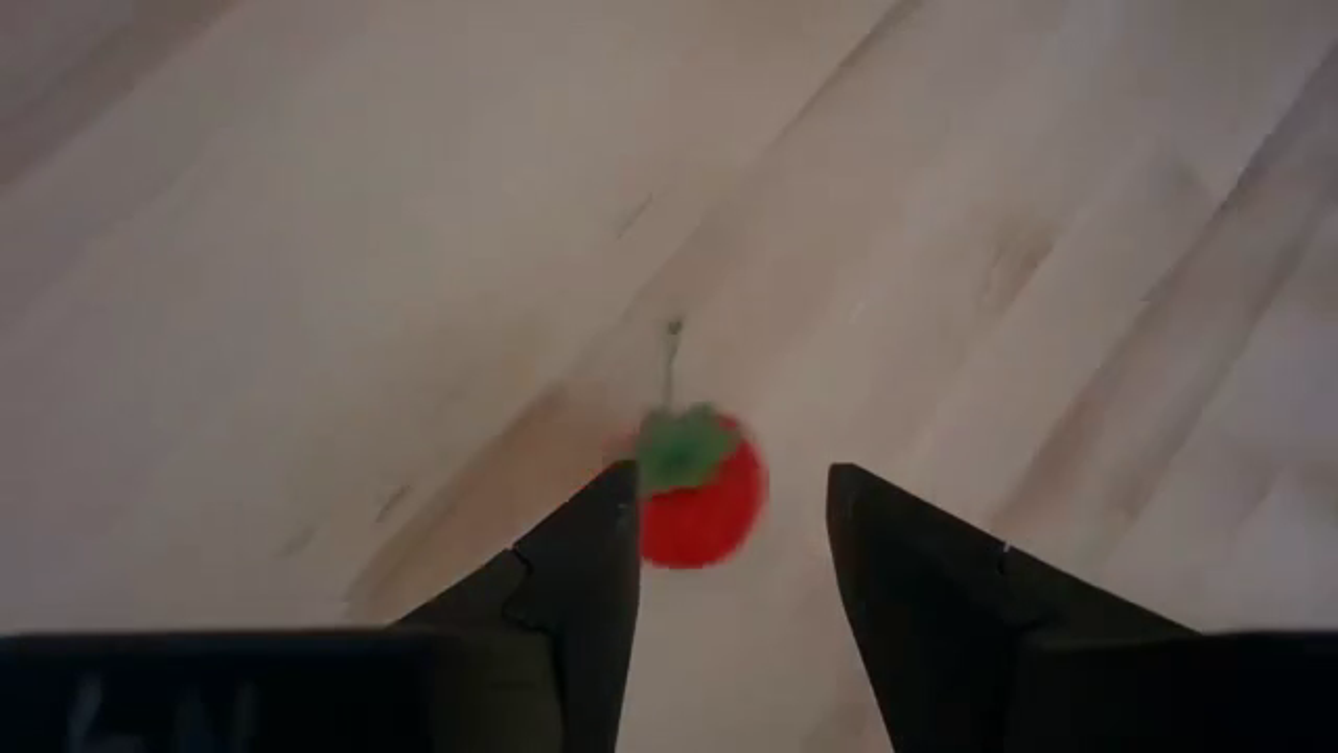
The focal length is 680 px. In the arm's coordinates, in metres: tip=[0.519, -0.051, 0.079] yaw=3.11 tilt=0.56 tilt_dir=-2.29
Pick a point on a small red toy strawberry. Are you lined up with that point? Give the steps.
Small red toy strawberry: pixel (699, 461)
Going straight down, the gripper lands at: (606, 473)
Offset right in the picture ≈ 0.014 m
Offset up in the picture ≈ 0.004 m
Picture right, in the arm's axes = (cos(yaw), sin(yaw)) = (cos(3.11), sin(3.11)) = (-1.000, 0.032)
Picture up, in the arm's axes = (-sin(yaw), cos(yaw)) = (-0.032, -1.000)
Move = offset right · picture right + offset up · picture up = 0.014 · (-1.000, 0.032) + 0.004 · (-0.032, -1.000) = (-0.014, -0.004) m
Goal = tip + move = (0.519, -0.051) + (-0.014, -0.004) = (0.505, -0.055) m
Length of the move = √((-0.014)² + (-0.004)²) = 0.015 m
Lined up (within 0.02 m)? 0.015 < 0.02, so yes
